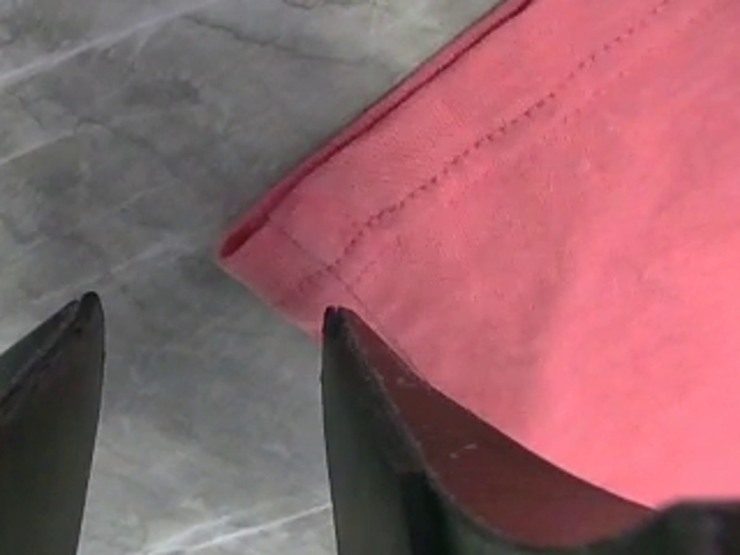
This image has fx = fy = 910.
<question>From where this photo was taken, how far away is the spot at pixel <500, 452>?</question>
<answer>I'd estimate 9.1 centimeters.</answer>
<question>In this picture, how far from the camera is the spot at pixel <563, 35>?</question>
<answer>Somewhere near 14.6 centimeters.</answer>
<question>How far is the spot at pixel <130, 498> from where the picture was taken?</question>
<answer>Looks like 17.7 centimeters.</answer>
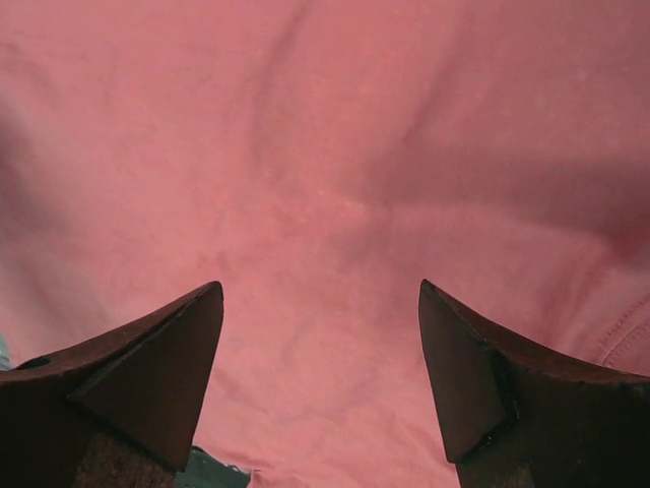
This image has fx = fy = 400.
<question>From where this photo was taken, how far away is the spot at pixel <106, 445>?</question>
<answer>I'd estimate 7.4 centimeters.</answer>
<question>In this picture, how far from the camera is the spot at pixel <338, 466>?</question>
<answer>Somewhere near 32.4 centimeters.</answer>
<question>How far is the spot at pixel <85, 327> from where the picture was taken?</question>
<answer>Looks like 40.5 centimeters.</answer>
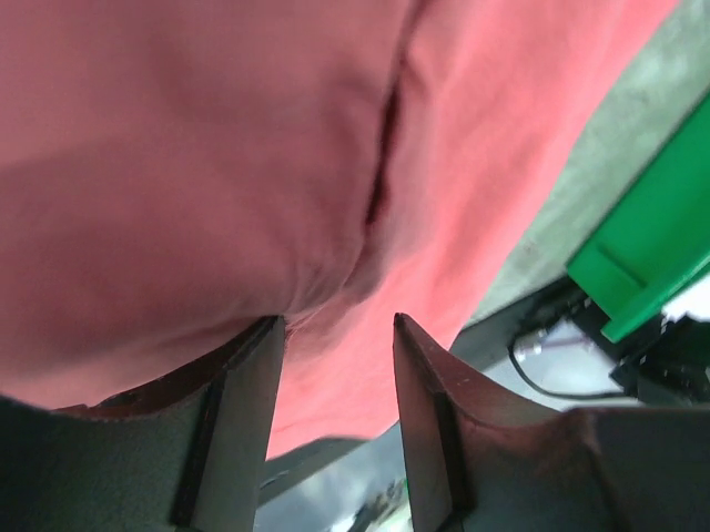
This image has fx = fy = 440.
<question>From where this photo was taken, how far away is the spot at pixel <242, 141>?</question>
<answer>I'd estimate 9.7 centimeters.</answer>
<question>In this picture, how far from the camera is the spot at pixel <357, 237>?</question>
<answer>Somewhere near 14.1 centimeters.</answer>
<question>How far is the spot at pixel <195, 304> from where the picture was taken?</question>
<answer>Looks like 11.2 centimeters.</answer>
